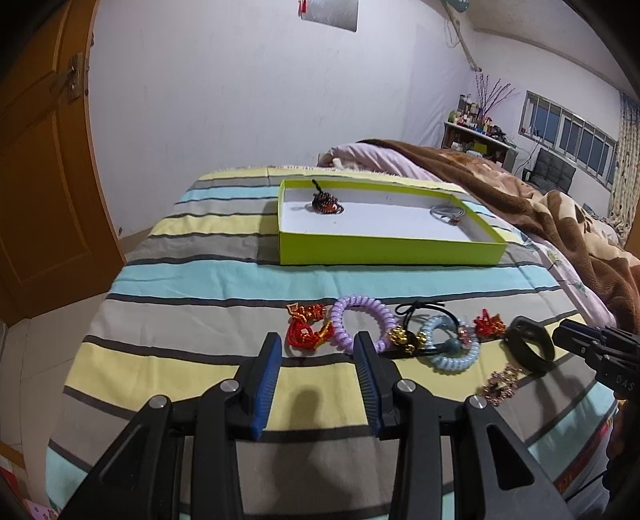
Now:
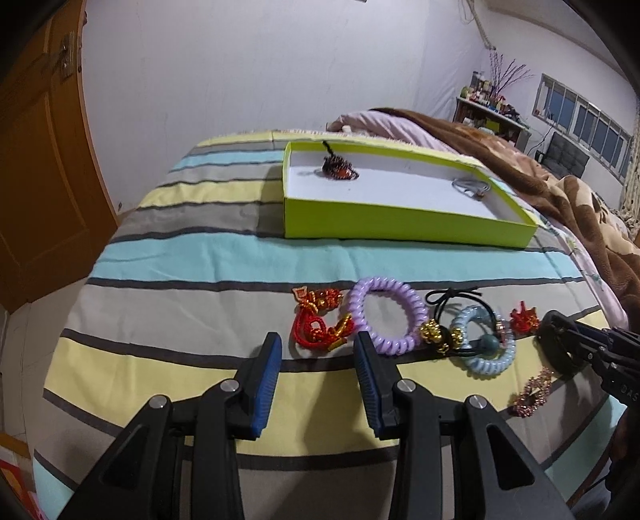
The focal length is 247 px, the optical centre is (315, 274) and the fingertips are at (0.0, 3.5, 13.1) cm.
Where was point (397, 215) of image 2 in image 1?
[375, 243]
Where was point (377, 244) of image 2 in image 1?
[357, 268]
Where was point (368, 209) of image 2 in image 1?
[350, 239]
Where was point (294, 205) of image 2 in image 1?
[287, 237]
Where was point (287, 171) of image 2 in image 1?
[281, 207]
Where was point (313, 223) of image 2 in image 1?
[303, 253]
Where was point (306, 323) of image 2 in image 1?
[297, 330]
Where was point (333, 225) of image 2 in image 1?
[320, 254]
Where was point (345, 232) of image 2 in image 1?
[330, 259]
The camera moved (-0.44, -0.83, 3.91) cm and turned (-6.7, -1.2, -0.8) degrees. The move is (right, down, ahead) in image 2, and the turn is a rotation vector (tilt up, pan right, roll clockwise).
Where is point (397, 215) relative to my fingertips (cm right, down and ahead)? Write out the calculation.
Same point in image 1: (375, 243)
Lens distortion: too large to triangulate
Estimated depth ≈ 17.4 cm
Right of the camera ≈ 6.2 cm
Down from the camera ≈ -4.5 cm
From the fingertips = (right, down, depth) - fingertips = (6.2, -4.5, 17.4) - (0.0, 3.5, 13.1) = (6.2, -8.0, 4.3) cm
Would the fingertips close on that exact spot? no
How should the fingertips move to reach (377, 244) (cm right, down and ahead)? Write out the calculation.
Same point in image 1: (357, 268)
Lens distortion: too large to triangulate
Estimated depth ≈ 18.9 cm
Right of the camera ≈ 4.9 cm
Down from the camera ≈ -2.4 cm
From the fingertips = (right, down, depth) - fingertips = (4.9, -2.4, 18.9) - (0.0, 3.5, 13.1) = (4.9, -5.9, 5.8) cm
Would the fingertips close on that exact spot? no
